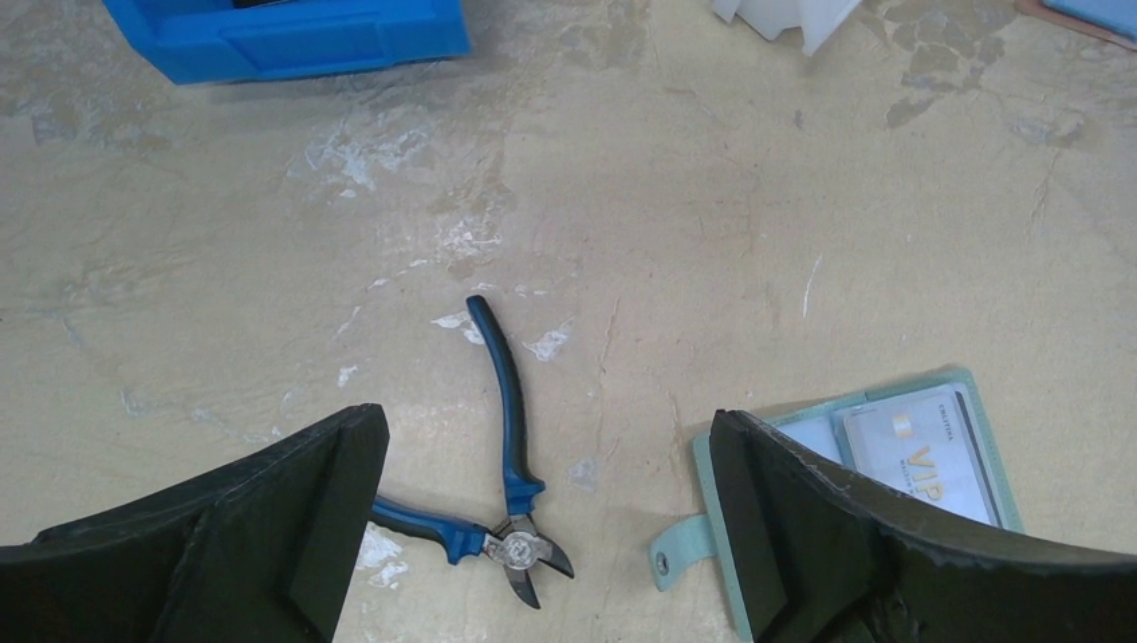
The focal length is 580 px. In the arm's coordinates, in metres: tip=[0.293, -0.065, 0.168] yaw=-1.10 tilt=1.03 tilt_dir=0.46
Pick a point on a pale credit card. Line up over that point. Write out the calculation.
Pale credit card: at (919, 449)
Where the gripper would land: (554, 427)
Gap right in the image ≈ 0.185 m
Gap up in the image ≈ -0.011 m
Image right, in the arm's axes = (cos(yaw), sin(yaw)) = (cos(-1.10), sin(-1.10)) = (0.454, -0.891)
Image up, in the arm's axes = (-sin(yaw), cos(yaw)) = (0.891, 0.454)
Move = gap right × image right + gap up × image up = 0.185 × (0.454, -0.891) + (-0.011) × (0.891, 0.454) = (0.074, -0.170) m
Goal = tip + move = (0.293, -0.065) + (0.074, -0.170) = (0.367, -0.235) m
Distance to move = √(0.074² + (-0.170)²) = 0.185 m
Already lined up (within 0.02 m)? 0.185 ≥ 0.02, so no
